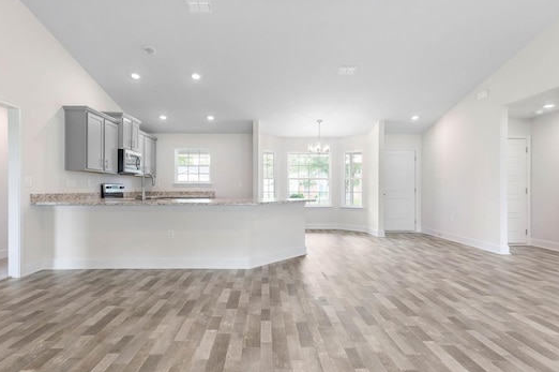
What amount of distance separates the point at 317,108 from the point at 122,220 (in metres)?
4.65

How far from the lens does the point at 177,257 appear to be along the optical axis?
4751 mm

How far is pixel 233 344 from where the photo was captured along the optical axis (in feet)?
7.98

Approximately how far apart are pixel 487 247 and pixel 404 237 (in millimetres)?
1874

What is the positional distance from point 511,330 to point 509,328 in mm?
43

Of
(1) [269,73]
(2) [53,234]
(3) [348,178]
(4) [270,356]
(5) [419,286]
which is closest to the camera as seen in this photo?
(4) [270,356]

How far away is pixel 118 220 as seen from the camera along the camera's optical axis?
185 inches

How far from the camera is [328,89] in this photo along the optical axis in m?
6.50

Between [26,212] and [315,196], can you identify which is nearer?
[26,212]

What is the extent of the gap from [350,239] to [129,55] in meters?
5.68

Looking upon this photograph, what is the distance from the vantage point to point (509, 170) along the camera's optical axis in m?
6.97

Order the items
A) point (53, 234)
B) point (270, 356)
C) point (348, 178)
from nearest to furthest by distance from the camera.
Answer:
point (270, 356) → point (53, 234) → point (348, 178)

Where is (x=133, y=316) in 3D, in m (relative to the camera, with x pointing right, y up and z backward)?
(-1.31, -1.17, -2.93)

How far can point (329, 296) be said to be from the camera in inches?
140

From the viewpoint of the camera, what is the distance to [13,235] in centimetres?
418

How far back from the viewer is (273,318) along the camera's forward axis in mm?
2930

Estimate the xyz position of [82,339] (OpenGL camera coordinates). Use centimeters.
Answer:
(-150, -116, -248)

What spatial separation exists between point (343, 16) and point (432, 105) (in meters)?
3.69

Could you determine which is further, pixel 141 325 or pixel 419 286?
pixel 419 286

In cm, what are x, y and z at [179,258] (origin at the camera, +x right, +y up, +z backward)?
(-145, -105, -475)

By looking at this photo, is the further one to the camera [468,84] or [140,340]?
[468,84]

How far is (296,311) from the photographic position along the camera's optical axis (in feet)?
10.2

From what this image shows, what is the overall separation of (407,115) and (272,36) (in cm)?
416
